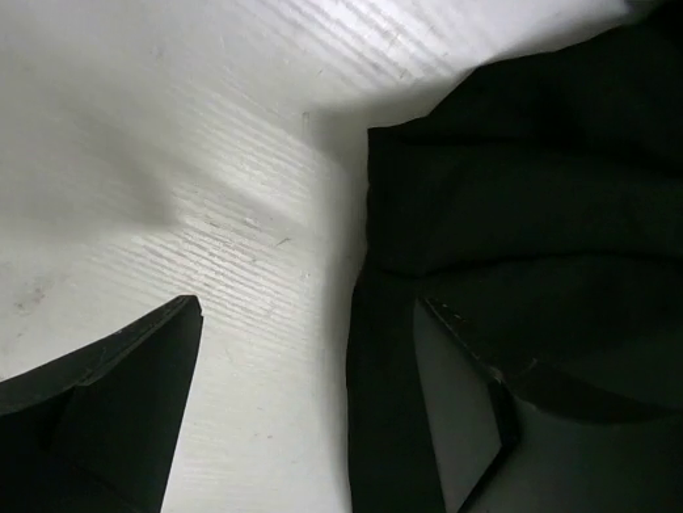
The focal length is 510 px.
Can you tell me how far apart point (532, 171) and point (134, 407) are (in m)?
0.160

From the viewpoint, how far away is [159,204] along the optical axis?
0.161m

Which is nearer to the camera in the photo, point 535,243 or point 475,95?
point 475,95

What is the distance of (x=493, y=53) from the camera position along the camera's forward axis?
179 millimetres

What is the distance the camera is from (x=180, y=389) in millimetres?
128

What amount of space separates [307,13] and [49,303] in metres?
0.122

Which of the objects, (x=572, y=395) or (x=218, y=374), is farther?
(x=218, y=374)

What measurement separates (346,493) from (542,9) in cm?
24.8

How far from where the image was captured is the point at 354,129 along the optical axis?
0.570 feet

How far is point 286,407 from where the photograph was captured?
0.750 feet

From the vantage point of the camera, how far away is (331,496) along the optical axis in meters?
0.276

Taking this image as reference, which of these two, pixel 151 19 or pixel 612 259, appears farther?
pixel 612 259

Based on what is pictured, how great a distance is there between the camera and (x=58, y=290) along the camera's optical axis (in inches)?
6.41

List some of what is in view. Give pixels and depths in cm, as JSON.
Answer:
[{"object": "cloth hem", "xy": [390, 454], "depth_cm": 25.8}]

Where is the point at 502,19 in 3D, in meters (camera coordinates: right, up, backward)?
(0.055, 0.081, -0.173)

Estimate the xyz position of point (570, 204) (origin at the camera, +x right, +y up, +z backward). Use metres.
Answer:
(0.093, 0.021, -0.207)

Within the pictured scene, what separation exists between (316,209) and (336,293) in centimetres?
4.0

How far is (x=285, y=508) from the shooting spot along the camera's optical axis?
26.7 cm
